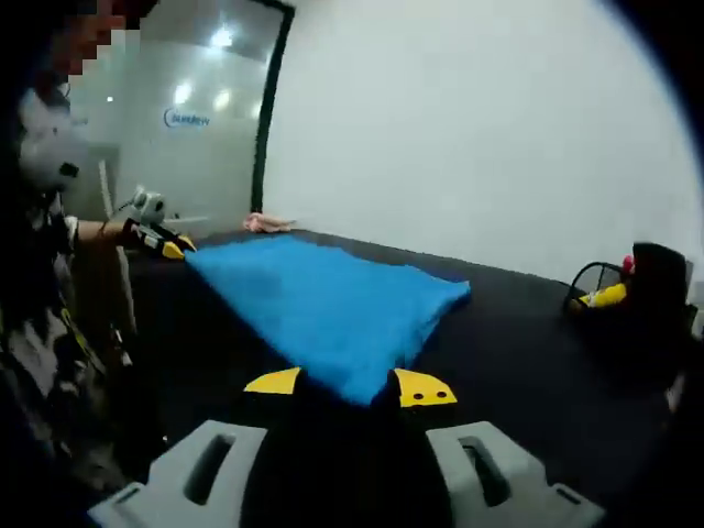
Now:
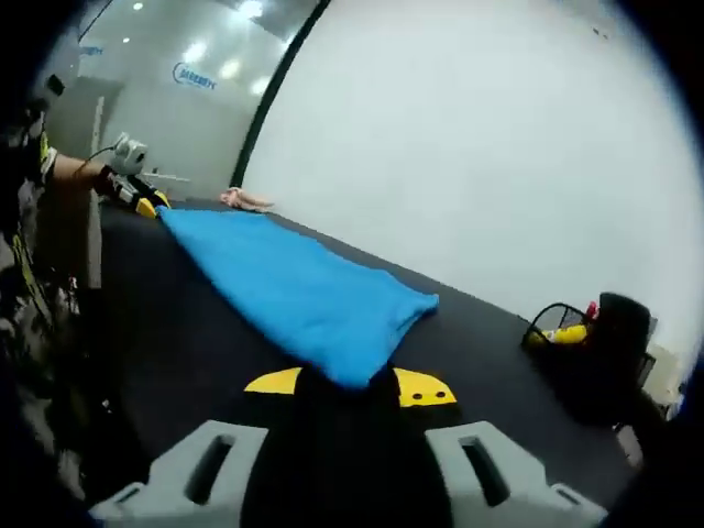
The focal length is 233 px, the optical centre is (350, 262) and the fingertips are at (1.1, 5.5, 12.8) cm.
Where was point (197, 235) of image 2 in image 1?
[223, 271]
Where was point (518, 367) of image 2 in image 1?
[557, 339]
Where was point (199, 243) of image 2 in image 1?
[225, 278]
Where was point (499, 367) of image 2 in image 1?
[536, 343]
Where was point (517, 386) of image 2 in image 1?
[555, 359]
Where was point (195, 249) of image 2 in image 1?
[221, 285]
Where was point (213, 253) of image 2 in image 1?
[239, 286]
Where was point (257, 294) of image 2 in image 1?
[283, 324]
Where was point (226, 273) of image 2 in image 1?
[250, 303]
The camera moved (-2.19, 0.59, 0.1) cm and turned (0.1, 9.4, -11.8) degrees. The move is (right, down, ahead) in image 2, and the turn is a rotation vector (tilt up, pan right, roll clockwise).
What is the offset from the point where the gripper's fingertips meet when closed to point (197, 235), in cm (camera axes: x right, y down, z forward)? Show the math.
In image 1: (223, 271)
Lens distortion: too large to triangulate
Estimated depth ≈ 25.6 cm
Right of the camera ≈ -20.1 cm
Down from the camera ≈ -3.5 cm
From the fingertips = (right, down, depth) − fingertips = (-20.1, -3.5, 25.6) − (1.1, 5.5, 12.8) = (-21.2, -9.0, 12.8) cm
Between the fingers? no
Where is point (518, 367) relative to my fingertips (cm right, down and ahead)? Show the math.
In image 1: (557, 339)
Lens distortion: too large to triangulate
Estimated depth ≈ 21.6 cm
Right of the camera ≈ 21.4 cm
Down from the camera ≈ 13.4 cm
From the fingertips = (right, down, depth) − fingertips = (21.4, 13.4, 21.6) − (1.1, 5.5, 12.8) = (20.3, 7.9, 8.8) cm
Between the fingers? no
